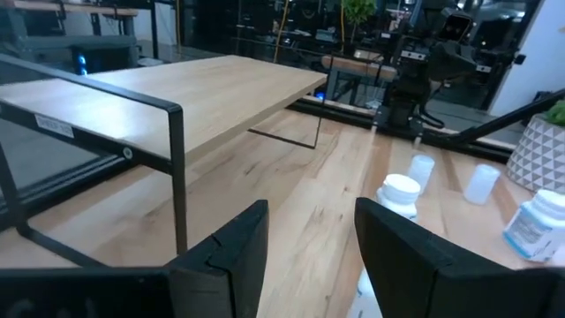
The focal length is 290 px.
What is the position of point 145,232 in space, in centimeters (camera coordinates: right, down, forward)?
(-15.6, 7.8, 31.7)

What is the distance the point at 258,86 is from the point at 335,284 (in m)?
0.252

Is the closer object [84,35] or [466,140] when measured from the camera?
[466,140]

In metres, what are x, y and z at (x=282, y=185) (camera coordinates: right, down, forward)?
(-0.005, 0.036, 0.443)

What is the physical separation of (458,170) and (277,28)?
4.293 meters

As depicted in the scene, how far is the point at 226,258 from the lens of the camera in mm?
62

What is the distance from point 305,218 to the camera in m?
0.379

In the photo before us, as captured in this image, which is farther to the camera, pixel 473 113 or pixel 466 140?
pixel 473 113

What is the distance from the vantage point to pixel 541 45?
3.857 metres

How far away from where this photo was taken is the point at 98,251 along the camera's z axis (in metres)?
0.285

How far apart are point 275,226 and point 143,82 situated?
0.226m

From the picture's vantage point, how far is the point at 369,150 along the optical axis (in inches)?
24.17

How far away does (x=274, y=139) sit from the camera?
596mm

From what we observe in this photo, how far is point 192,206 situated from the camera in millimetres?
370

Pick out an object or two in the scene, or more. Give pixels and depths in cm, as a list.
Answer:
- bottles (402,189): 31.4 cm

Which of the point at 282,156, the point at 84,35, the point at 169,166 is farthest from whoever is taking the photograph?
the point at 84,35

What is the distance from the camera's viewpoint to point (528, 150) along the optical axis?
547mm

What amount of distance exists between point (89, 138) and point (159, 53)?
485.5 centimetres
